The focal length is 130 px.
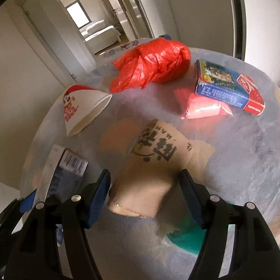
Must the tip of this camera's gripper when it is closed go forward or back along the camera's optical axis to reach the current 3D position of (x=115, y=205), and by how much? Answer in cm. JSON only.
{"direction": "back", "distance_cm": 3.2}

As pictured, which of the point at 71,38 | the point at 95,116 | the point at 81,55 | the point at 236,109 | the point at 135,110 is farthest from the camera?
the point at 81,55

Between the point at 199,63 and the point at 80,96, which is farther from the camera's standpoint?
the point at 80,96

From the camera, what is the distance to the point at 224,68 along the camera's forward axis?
127mm

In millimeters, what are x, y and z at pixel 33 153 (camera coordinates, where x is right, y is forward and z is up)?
(-262, 247, -34)

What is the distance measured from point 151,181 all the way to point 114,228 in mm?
75

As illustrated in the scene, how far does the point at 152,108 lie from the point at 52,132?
21.9 cm

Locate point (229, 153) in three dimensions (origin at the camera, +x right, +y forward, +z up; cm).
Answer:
(9.0, 11.2, -1.4)

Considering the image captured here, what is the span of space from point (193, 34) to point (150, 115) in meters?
0.76

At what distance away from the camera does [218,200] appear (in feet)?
0.22

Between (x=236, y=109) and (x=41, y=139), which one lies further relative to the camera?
(x=41, y=139)

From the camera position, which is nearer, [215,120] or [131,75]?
[215,120]

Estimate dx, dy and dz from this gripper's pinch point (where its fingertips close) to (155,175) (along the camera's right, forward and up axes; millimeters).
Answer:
(5, -27, 8)

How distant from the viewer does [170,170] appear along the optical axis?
105mm

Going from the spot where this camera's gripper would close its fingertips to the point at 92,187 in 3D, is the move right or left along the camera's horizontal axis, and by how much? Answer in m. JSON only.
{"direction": "left", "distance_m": 0.043}

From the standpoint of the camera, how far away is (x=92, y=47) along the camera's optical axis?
2.69 metres

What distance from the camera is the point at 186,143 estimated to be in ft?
0.38

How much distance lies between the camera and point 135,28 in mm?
1554

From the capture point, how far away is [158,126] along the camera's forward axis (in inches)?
4.53

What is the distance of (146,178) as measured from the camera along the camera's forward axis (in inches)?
3.96

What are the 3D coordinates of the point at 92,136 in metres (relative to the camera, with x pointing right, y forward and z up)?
(-0.071, 0.190, 0.005)

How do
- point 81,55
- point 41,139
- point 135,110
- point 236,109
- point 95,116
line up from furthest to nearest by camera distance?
point 81,55
point 41,139
point 95,116
point 135,110
point 236,109

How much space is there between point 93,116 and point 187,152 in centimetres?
15.6

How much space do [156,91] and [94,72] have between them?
7.60 inches

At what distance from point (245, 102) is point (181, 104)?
7.5 centimetres

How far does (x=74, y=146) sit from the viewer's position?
19.6 centimetres

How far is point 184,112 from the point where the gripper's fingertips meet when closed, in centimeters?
7.6
